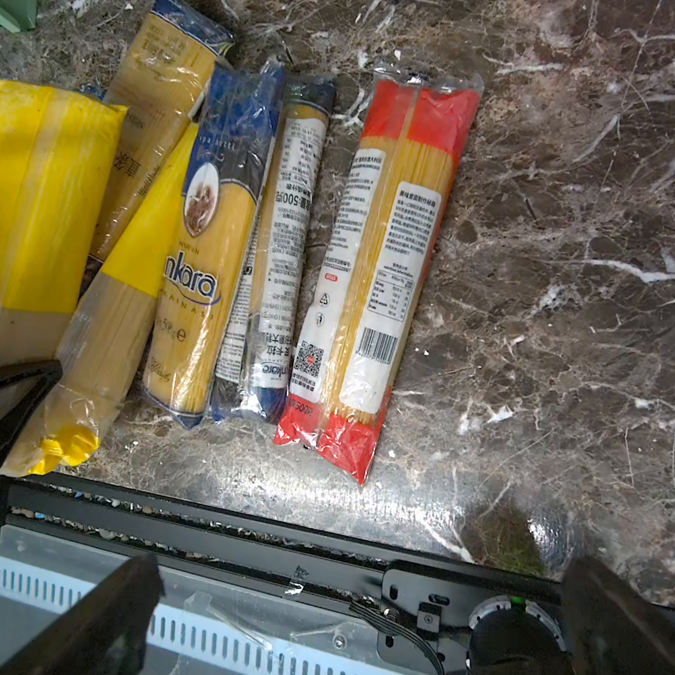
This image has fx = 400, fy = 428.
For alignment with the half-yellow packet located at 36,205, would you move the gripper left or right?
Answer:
I'm going with left.
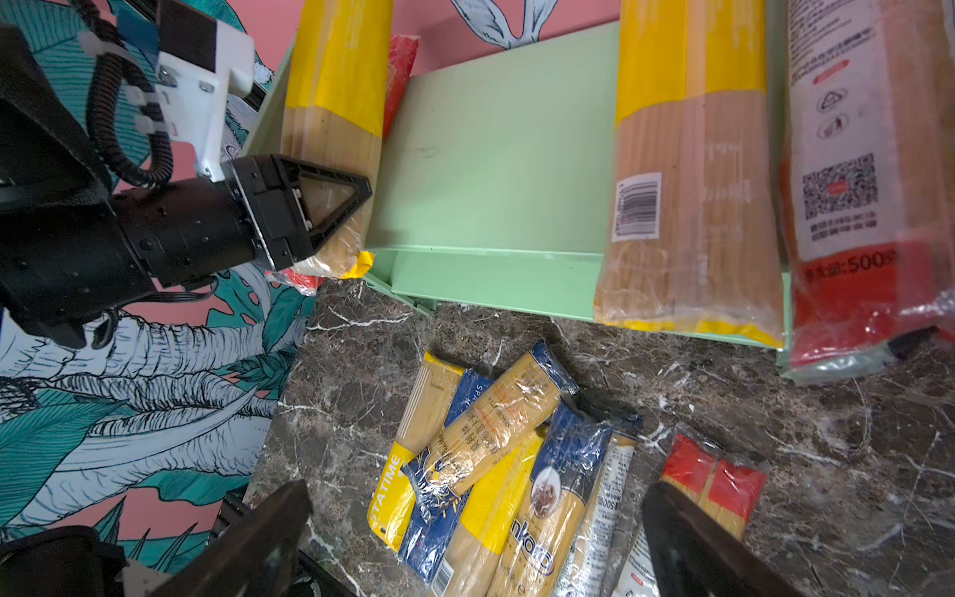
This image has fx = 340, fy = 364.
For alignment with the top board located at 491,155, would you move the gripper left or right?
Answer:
I'm going with right.
